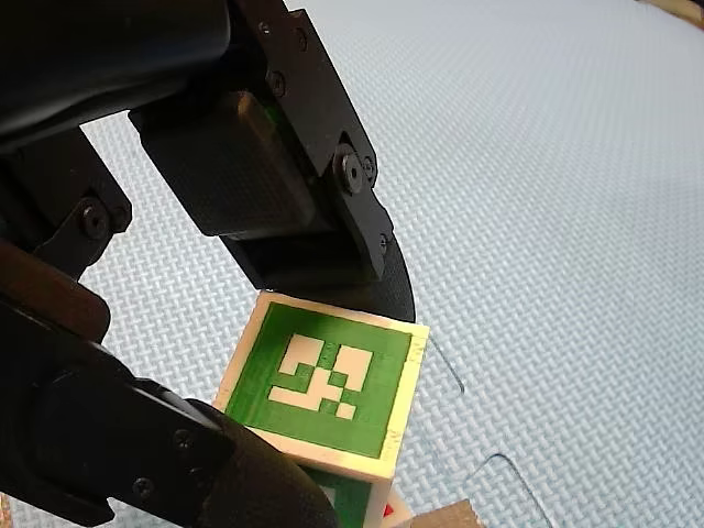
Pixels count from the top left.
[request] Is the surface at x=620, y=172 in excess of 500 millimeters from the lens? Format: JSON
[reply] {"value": false}
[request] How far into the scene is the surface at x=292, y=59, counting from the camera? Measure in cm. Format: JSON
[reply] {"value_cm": 10.9}
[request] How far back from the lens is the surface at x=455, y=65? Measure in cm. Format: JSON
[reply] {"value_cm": 41.7}
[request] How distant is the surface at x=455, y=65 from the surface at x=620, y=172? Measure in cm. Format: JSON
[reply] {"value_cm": 13.4}
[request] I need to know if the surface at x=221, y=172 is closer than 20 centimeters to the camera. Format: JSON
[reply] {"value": true}
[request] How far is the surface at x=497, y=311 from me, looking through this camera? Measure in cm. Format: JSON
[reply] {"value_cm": 25.1}
